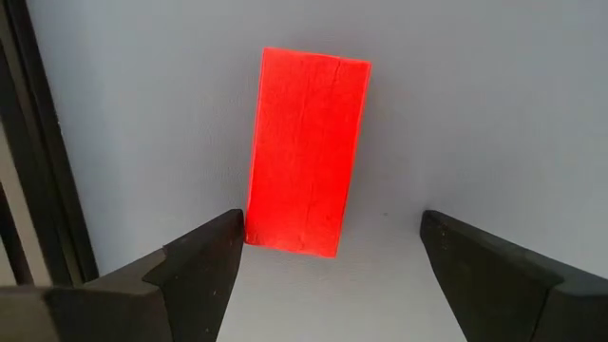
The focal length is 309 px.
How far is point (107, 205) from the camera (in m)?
0.114
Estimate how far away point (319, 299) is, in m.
0.116
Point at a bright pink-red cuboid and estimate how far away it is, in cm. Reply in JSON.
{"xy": [306, 151], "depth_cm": 8.5}
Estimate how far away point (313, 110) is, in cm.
8.2
